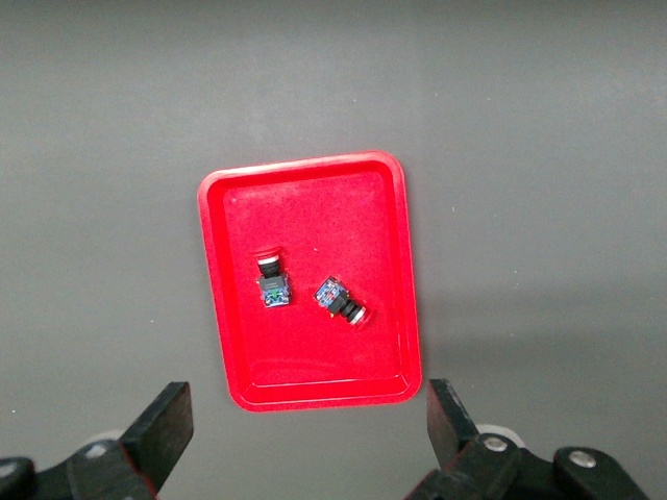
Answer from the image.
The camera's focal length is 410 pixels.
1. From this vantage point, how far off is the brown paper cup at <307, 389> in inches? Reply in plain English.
I can't see the brown paper cup here.
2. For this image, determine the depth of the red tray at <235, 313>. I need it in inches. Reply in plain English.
Around 22.1 in.
